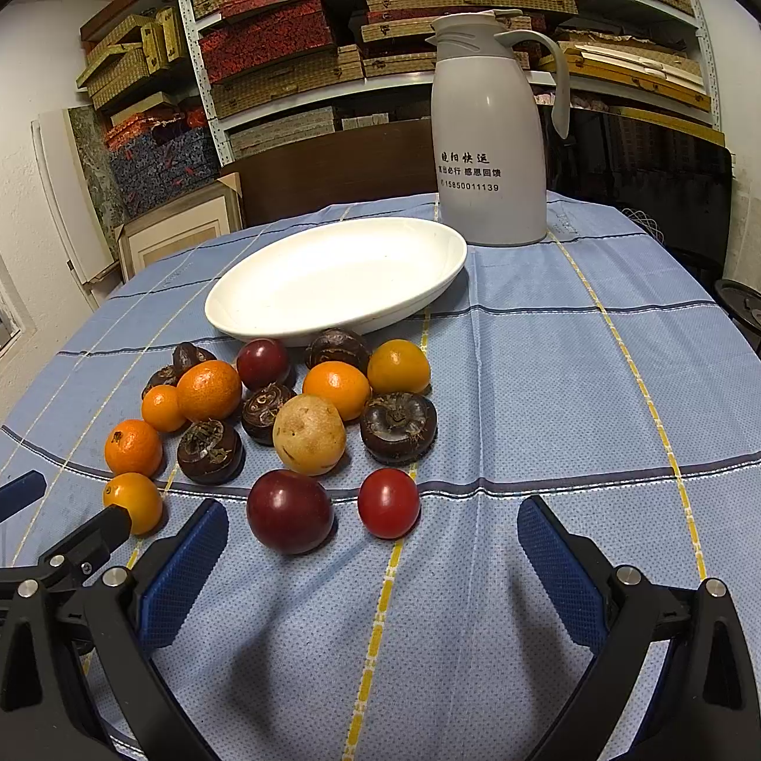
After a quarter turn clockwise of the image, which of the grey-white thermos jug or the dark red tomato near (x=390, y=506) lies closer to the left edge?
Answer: the dark red tomato
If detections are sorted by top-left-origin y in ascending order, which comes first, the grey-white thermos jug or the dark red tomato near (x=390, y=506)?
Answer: the grey-white thermos jug
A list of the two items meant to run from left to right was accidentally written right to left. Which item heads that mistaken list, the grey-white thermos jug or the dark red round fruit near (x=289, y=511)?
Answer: the grey-white thermos jug
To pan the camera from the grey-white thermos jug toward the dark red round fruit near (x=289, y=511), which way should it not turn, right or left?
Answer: right
